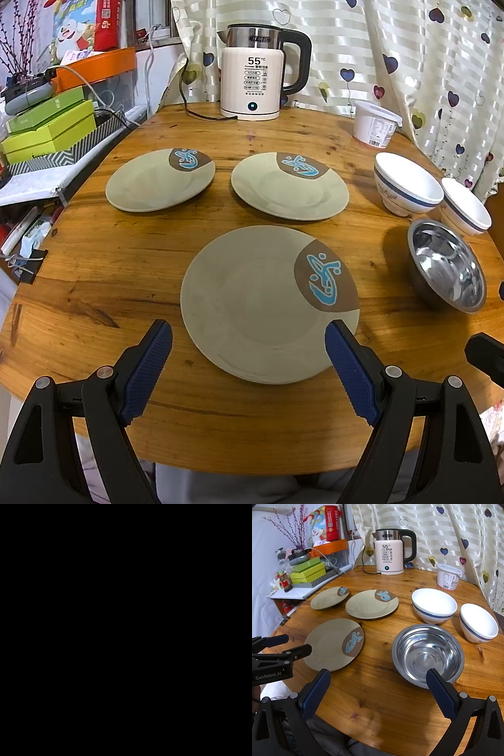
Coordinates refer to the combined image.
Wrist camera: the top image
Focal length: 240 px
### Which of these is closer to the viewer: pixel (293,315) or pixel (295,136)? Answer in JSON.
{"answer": "pixel (293,315)"}

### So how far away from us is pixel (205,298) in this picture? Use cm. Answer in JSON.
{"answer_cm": 18.9}

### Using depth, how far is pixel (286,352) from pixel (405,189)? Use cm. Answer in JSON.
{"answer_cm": 23.1}

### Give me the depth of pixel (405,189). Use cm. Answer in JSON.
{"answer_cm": 23.7}

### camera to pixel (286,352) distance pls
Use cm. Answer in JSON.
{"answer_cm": 16.6}

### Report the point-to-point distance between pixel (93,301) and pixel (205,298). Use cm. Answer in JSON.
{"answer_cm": 11.3}

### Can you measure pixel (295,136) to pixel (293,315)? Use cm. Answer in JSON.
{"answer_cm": 38.2}

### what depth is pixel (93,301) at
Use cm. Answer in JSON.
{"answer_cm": 18.7}

